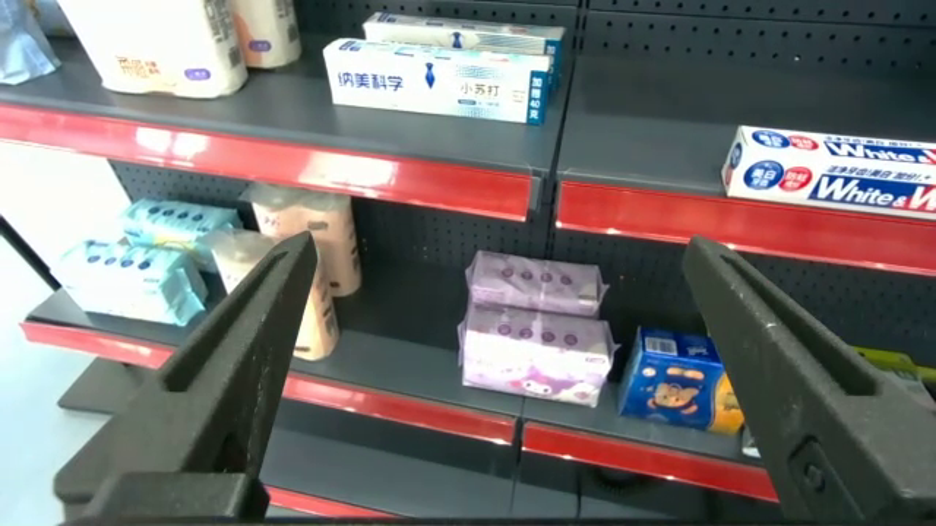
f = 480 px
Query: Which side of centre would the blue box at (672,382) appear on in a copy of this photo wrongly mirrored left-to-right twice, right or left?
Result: right
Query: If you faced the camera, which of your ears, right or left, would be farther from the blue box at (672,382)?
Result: right
